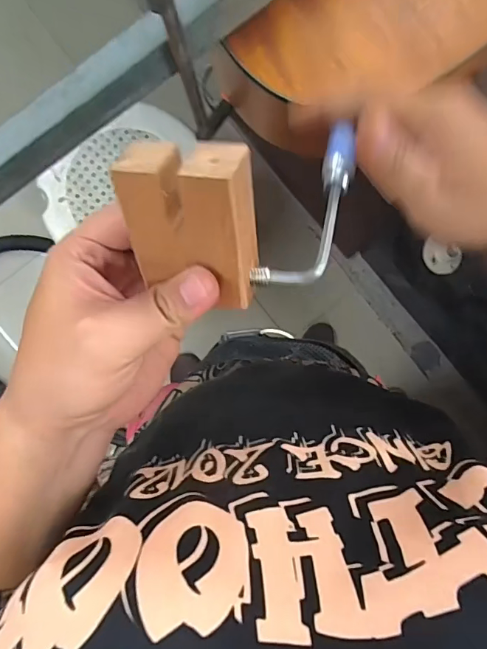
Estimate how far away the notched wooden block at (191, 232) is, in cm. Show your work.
Edges: (218, 141), (218, 308)
True span ~ 7.1 cm
Span in pixels = 308 - 141 = 167 px
Focal length ~ 460 px
Distance = focal length * true span / span in pixels = 460 * 7.1 / 167 = 19.6 cm
